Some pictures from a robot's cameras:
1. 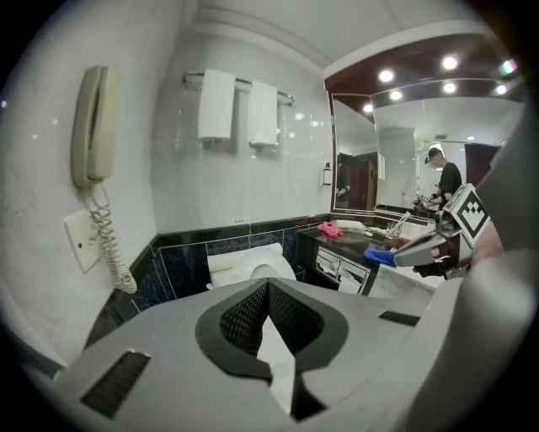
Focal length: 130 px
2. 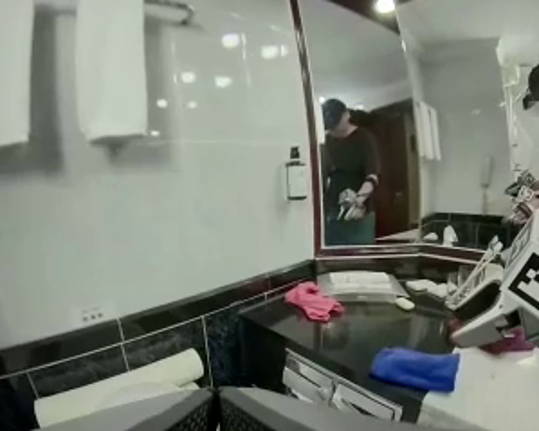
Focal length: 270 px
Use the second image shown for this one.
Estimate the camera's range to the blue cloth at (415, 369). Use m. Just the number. 0.442
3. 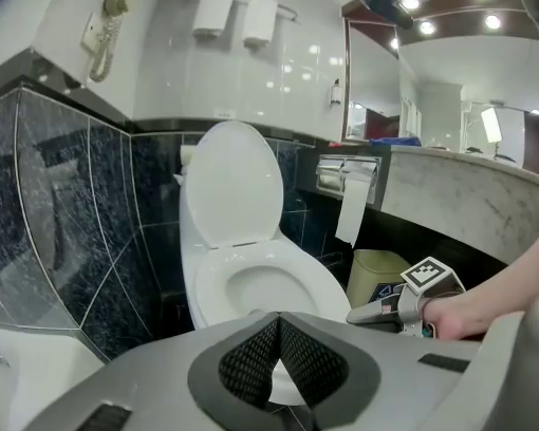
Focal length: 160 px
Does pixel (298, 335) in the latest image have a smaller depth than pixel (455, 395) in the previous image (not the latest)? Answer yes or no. yes
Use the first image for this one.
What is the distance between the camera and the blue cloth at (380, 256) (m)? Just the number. 0.431
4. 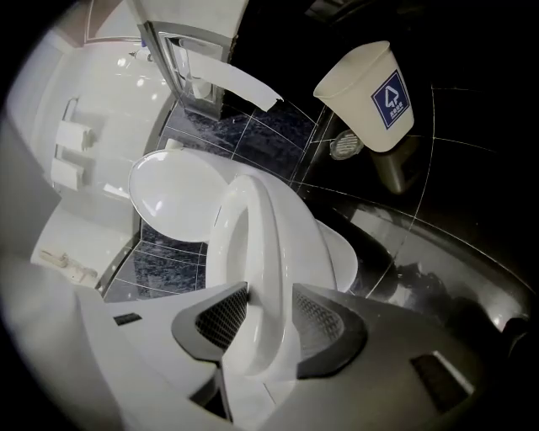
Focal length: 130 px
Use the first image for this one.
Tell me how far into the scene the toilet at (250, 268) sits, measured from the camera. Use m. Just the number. 0.465
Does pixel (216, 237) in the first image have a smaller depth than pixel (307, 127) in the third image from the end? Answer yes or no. yes
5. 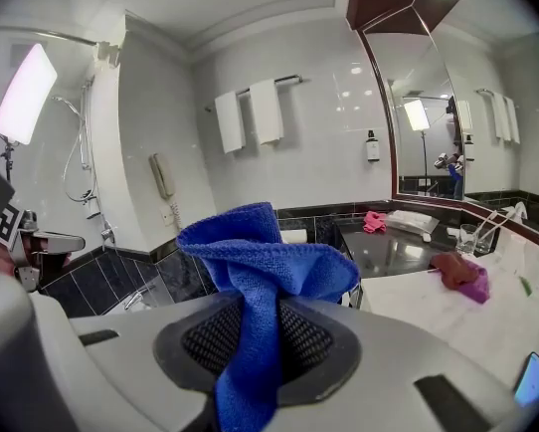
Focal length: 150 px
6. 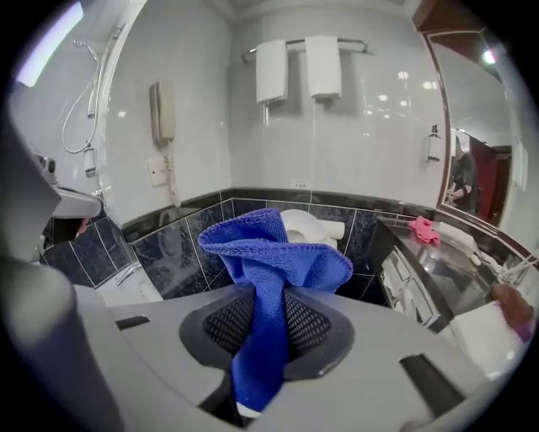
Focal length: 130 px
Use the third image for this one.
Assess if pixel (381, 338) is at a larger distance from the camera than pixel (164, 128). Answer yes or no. no
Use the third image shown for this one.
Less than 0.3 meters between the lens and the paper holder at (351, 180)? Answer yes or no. no
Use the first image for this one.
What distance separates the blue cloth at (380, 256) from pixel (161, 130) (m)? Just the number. 1.086
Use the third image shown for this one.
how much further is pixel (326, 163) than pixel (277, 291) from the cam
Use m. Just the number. 0.242
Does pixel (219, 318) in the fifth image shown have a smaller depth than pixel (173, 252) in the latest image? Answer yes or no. yes
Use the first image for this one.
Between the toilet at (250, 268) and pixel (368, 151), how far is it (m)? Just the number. 1.201
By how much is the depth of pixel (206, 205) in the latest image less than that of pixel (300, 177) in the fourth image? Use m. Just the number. 0.215
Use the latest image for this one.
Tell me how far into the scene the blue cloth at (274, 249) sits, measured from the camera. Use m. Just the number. 0.086
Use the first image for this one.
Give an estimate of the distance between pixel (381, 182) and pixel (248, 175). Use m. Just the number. 1.054
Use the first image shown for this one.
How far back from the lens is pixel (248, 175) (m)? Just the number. 0.626
